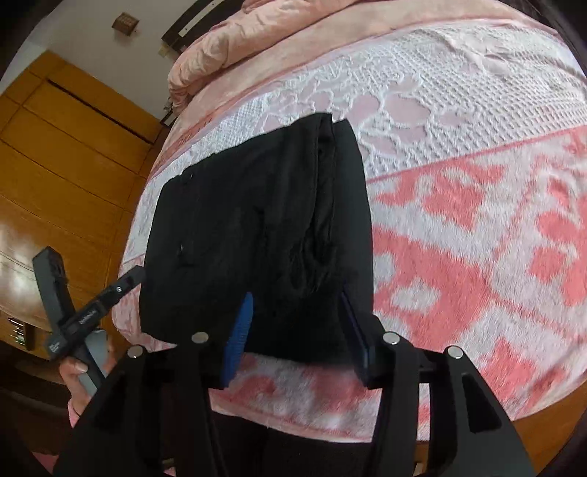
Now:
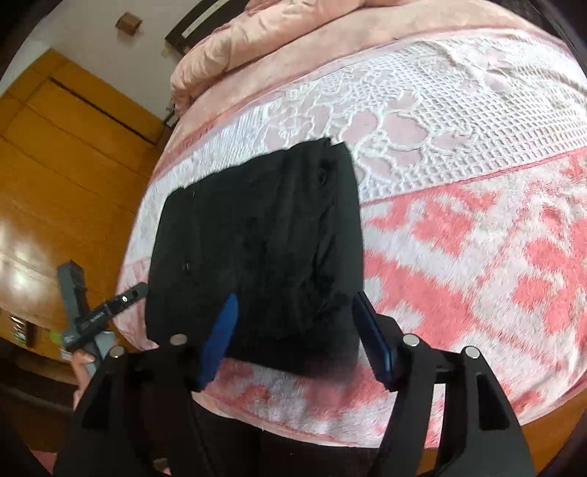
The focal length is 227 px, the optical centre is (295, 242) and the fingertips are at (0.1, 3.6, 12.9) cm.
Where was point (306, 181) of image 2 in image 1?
[305, 157]
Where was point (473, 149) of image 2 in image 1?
[477, 126]
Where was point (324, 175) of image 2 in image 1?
[322, 150]
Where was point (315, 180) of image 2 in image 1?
[314, 154]
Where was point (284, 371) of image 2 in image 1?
[290, 361]
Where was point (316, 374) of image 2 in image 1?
[324, 361]
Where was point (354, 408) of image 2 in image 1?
[371, 398]
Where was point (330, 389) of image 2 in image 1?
[341, 378]
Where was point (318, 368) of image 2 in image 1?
[328, 356]
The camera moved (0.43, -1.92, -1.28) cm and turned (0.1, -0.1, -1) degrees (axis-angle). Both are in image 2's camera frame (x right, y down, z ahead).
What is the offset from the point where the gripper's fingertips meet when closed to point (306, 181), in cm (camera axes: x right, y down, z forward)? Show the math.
Same point in image 1: (305, 157)
Lens distortion: too large to triangulate
Estimated depth ~ 18.8 cm
Right of the camera ~ 1.0 cm
Down from the camera ~ -5.2 cm
Offset = (right, down, depth) - fingertips = (1.0, -5.2, 18.8) - (0.1, 3.6, 12.9) = (0.9, -8.8, 5.9) cm
Between the fingers? no
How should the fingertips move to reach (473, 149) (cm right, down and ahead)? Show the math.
Same point in image 1: (477, 126)
Lens distortion: too large to triangulate
Estimated depth ~ 16.1 cm
Right of the camera ~ 18.0 cm
Down from the camera ~ -9.3 cm
Offset = (right, down, depth) - fingertips = (18.0, -9.3, 16.1) - (0.1, 3.6, 12.9) = (17.9, -12.9, 3.2) cm
Between the fingers? no
